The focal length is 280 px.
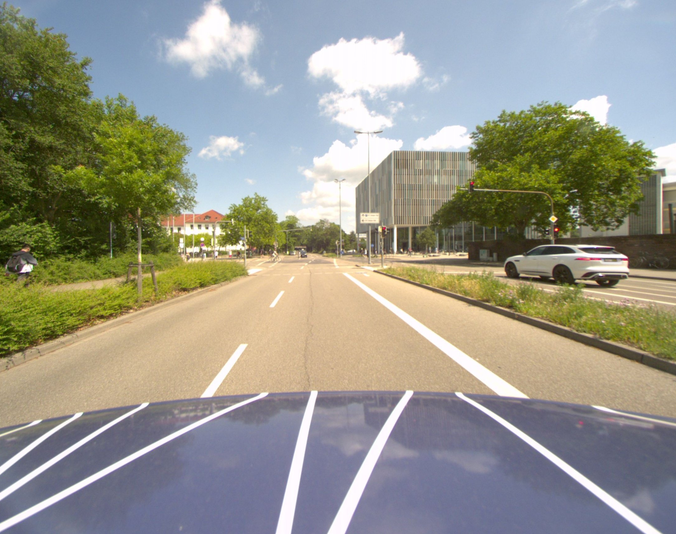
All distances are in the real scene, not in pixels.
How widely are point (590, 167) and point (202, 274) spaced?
98.8 ft

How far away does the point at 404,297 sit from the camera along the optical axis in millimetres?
9385

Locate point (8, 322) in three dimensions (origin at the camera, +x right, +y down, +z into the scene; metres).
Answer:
(-4.48, 0.75, 3.49)

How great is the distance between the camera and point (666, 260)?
19.8 m

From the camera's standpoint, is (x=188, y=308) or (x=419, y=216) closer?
(x=188, y=308)

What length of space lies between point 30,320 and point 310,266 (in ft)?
78.4

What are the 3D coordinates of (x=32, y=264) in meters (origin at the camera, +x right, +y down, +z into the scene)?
(-9.15, -0.06, 7.66)

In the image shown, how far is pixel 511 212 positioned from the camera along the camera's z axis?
32.6 meters

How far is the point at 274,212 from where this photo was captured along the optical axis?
5230 centimetres

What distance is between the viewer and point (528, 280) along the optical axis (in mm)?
15045

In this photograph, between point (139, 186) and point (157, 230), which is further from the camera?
point (157, 230)

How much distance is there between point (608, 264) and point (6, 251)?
2249 cm

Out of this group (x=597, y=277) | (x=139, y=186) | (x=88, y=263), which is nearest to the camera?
(x=139, y=186)

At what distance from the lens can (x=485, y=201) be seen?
28.0m

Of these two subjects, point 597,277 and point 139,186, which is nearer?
point 139,186

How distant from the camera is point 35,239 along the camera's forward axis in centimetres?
1141

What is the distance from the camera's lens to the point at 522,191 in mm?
24208

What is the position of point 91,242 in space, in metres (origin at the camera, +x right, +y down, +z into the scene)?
(-13.52, -1.35, 14.18)

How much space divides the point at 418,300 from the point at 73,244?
16980mm

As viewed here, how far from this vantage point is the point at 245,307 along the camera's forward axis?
8.25m

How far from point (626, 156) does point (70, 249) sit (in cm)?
3960

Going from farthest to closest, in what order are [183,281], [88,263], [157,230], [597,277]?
[157,230] > [88,263] > [597,277] > [183,281]

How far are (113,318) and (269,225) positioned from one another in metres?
46.1
